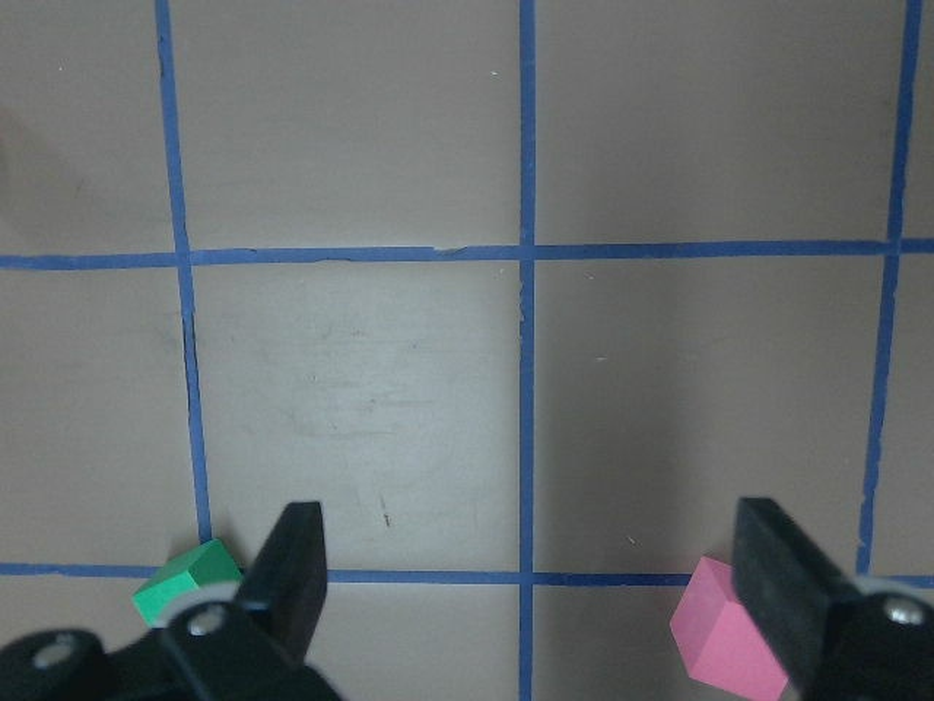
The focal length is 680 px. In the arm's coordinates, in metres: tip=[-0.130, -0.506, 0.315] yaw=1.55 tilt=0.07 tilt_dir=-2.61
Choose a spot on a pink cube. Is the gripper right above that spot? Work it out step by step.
Pink cube: at (724, 650)
Spot straight below the gripper: (522, 335)
Error right in the image ≈ 0.126 m
Error up in the image ≈ -0.195 m
Image right, in the arm's axes = (cos(yaw), sin(yaw)) = (cos(1.55), sin(1.55)) = (0.021, 1.000)
Image up, in the arm's axes = (-sin(yaw), cos(yaw)) = (-1.000, 0.021)
Move = error right × image right + error up × image up = 0.126 × (0.021, 1.000) + (-0.195) × (-1.000, 0.021) = (0.198, 0.122) m
Goal = tip + move = (-0.130, -0.506) + (0.198, 0.122) = (0.068, -0.384) m
Distance to move = √(0.198² + 0.122²) = 0.233 m
Lined up (within 0.02 m)? 0.233 ≥ 0.02, so no
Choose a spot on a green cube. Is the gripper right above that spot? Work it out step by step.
Green cube: at (206, 565)
Spot straight below the gripper: (522, 335)
Error right in the image ≈ -0.228 m
Error up in the image ≈ -0.161 m
Image right, in the arm's axes = (cos(yaw), sin(yaw)) = (cos(1.55), sin(1.55)) = (0.021, 1.000)
Image up, in the arm's axes = (-sin(yaw), cos(yaw)) = (-1.000, 0.021)
Move = error right × image right + error up × image up = -0.228 × (0.021, 1.000) + (-0.161) × (-1.000, 0.021) = (0.156, -0.231) m
Goal = tip + move = (-0.130, -0.506) + (0.156, -0.231) = (0.026, -0.737) m
Distance to move = √(0.156² + (-0.231)²) = 0.279 m
Lined up (within 0.02 m)? 0.279 ≥ 0.02, so no
